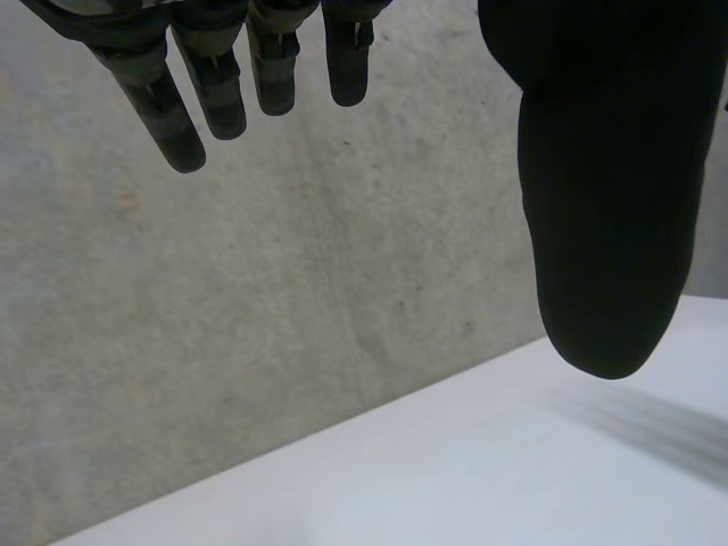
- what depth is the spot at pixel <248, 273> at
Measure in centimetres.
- I'd estimate 66.2 cm.
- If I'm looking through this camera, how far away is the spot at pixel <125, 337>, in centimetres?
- That's 61.2 cm.
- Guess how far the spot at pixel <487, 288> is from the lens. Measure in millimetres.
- 802 mm from the camera.
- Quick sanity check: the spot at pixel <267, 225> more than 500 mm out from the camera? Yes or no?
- Yes.
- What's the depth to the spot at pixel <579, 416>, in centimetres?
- 55.3 cm from the camera.
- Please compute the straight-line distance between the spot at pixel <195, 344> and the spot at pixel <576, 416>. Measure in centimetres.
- 52.3 cm
